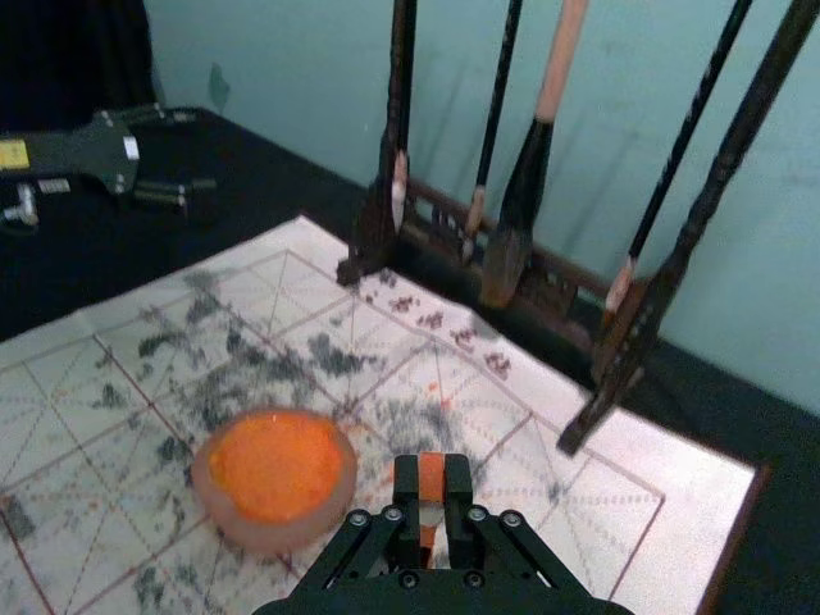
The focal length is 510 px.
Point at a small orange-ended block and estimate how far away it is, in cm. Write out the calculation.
Pixel: (431, 461)
Edge pixels: (431, 452), (431, 501)
Size in pixels = 501 - 452 = 49 px
Actual size ≈ 1.4 cm
Depth = focal length * actual size / size in pixels = 510 * 1.4 / 49 = 14.6 cm
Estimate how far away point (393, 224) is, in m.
0.456
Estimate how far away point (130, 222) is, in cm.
54.3
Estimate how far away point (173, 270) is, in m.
0.482
